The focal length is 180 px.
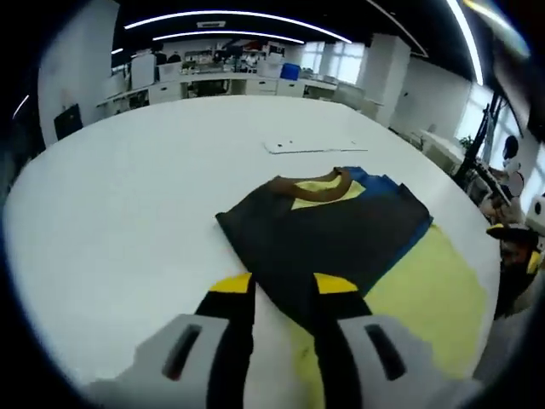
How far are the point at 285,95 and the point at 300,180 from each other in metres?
2.23

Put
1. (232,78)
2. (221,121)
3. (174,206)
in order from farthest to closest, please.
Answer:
(232,78) → (221,121) → (174,206)

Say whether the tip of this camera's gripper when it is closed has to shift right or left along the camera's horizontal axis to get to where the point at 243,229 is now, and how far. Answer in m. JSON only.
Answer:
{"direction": "left", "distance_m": 0.039}

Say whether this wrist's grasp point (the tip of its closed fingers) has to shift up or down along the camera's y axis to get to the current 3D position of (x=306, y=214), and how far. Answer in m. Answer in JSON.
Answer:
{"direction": "up", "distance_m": 0.033}

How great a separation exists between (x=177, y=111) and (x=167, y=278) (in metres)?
0.61

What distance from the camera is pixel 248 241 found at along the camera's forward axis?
0.18m

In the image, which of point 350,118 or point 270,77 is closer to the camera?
point 350,118

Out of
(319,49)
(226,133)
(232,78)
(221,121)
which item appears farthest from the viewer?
(319,49)

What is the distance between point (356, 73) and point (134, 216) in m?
5.79

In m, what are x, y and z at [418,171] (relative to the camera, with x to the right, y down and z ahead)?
(0.436, -0.092, 0.442)

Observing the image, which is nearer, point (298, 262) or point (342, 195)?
point (298, 262)

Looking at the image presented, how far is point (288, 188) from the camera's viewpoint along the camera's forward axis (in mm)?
253

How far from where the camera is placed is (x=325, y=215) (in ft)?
0.75

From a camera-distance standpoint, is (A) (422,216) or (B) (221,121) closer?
(A) (422,216)

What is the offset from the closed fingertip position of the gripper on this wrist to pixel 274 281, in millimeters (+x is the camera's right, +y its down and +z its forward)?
(-3, 24, 29)

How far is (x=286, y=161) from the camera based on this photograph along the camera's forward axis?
12.93 inches

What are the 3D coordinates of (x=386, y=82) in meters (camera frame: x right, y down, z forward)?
(2.326, -2.619, 2.817)

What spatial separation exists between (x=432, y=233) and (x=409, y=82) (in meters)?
5.31

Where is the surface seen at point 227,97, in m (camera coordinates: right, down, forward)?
(-0.243, -0.472, 0.700)

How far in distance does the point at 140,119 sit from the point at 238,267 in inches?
25.66

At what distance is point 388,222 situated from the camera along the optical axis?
0.755 feet

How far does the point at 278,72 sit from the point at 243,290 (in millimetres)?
2547

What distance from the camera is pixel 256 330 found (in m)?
0.12

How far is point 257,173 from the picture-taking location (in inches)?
11.27

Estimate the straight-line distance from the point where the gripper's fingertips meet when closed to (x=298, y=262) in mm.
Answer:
53

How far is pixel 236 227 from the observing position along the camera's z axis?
0.633 ft

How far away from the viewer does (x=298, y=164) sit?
32.5 centimetres
